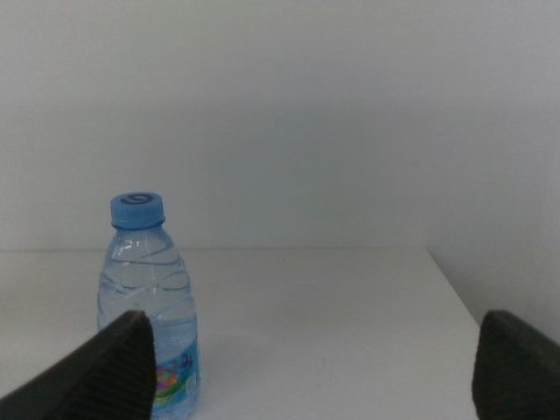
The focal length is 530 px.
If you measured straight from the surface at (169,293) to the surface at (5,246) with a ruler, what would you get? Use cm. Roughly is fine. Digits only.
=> 40
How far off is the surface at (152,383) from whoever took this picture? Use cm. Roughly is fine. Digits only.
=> 12
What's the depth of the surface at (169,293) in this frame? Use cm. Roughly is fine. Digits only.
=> 33
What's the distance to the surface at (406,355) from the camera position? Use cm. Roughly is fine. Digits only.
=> 45
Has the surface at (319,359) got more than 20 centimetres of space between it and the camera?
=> yes
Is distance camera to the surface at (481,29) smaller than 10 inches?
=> no
